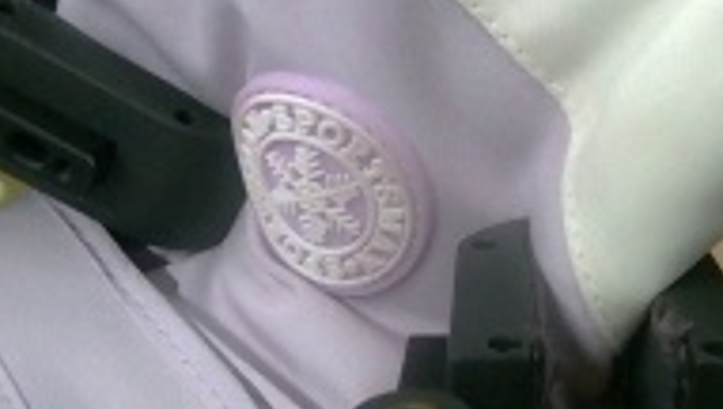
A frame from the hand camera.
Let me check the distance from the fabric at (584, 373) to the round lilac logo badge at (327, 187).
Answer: ~3.7 cm
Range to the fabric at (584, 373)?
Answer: ~9.1 cm
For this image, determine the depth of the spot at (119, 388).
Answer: ~9.5 cm
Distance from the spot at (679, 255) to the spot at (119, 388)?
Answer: ~6.3 cm
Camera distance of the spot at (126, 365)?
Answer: ~9.7 cm
